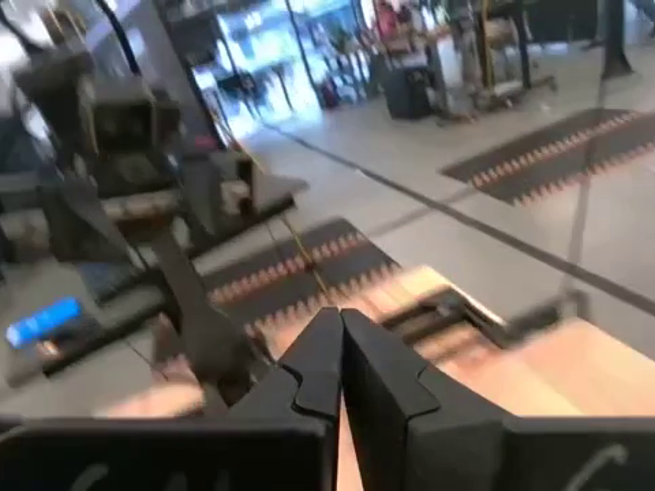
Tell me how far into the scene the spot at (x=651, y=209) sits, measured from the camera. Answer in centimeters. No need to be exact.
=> Roughly 226 cm
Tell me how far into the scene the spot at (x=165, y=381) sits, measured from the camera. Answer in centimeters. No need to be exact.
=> Roughly 79 cm
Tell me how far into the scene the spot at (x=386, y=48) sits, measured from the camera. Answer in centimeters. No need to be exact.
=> Roughly 479 cm
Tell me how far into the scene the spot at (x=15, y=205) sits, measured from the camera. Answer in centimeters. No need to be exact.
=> Roughly 27 cm
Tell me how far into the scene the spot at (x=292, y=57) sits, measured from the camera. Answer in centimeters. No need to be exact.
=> Roughly 507 cm
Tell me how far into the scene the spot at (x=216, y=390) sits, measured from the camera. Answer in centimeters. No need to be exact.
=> Roughly 67 cm
